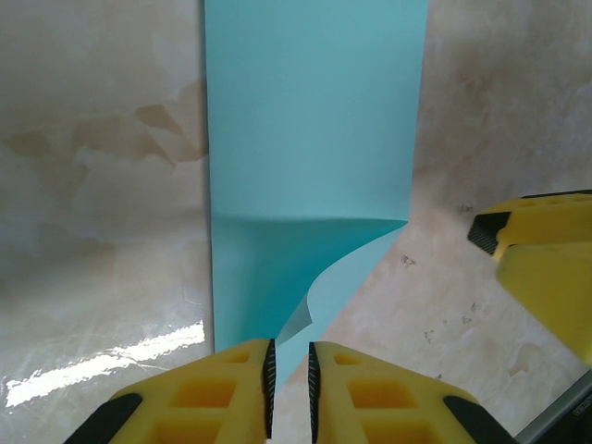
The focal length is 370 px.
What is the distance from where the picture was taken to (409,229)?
0.194 m

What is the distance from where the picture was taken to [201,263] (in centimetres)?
13.6

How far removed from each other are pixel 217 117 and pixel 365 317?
122mm

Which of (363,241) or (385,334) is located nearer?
(363,241)

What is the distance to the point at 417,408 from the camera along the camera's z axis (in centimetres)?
6.0

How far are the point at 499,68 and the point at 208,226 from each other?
7.65 inches

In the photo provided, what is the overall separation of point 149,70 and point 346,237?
106 mm

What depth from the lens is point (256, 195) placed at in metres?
0.144

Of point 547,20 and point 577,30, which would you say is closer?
point 547,20

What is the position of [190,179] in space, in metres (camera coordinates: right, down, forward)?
(-0.035, -0.016, 0.129)

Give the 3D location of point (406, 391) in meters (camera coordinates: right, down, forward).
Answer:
(0.022, 0.031, 0.068)

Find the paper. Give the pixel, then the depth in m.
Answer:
(314, 121), 0.152 m

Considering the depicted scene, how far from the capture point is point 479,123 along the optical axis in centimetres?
21.0

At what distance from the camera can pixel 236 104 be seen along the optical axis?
0.436ft

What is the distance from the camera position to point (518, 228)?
6.81 inches

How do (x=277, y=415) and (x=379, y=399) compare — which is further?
(x=277, y=415)

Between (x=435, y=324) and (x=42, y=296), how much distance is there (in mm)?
201

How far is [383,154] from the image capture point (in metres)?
0.175
